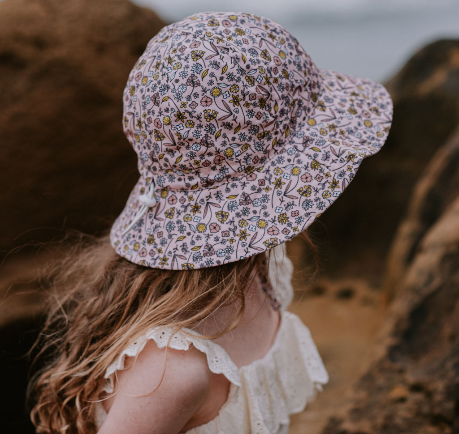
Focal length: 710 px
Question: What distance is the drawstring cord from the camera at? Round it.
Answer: 27 inches

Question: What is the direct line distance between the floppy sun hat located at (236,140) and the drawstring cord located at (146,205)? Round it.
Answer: 4 inches

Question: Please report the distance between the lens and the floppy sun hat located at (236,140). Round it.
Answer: 25 inches

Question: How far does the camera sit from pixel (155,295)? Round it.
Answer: 27 inches

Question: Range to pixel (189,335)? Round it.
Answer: 25 inches

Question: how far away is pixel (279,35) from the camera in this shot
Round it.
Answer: 26 inches

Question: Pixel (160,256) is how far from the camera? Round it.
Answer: 26 inches

